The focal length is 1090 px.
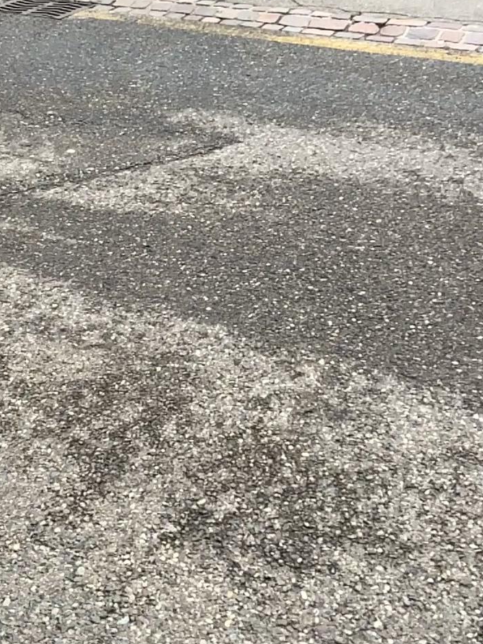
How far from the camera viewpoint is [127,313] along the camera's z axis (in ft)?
10.4

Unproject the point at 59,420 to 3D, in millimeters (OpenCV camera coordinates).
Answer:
(-450, 245, 2705)

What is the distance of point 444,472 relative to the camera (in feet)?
8.37

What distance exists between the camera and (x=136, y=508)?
95.7 inches

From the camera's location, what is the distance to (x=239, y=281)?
334 centimetres

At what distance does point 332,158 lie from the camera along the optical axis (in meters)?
4.19

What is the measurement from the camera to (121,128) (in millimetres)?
4476

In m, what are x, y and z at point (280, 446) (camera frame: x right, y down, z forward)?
(0.09, 0.30, 2.63)

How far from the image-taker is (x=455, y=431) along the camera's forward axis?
2692 millimetres

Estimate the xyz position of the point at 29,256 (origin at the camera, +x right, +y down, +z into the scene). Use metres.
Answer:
(-0.68, -0.21, 3.47)

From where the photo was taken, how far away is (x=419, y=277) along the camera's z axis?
3.38 m

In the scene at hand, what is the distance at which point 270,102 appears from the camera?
4.73 metres
